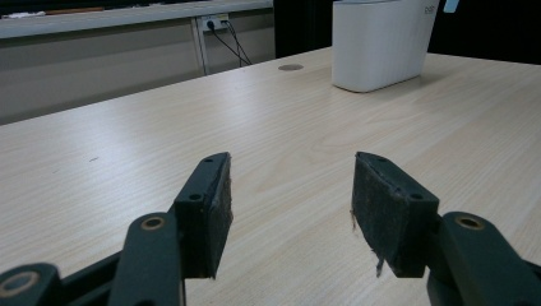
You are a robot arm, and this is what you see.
The surface at 225,103 lies at roughly 0.380 metres from the camera.
Straight-line distance, the surface at 119,32 to the surface at 225,103: 1.322 metres.
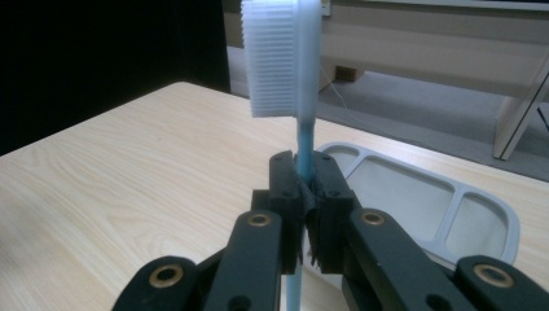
The surface at 193,201 lies at roughly 0.365 metres from the camera.
Straight-line distance, the surface at 119,258 to the surface at 326,214: 0.302 metres.
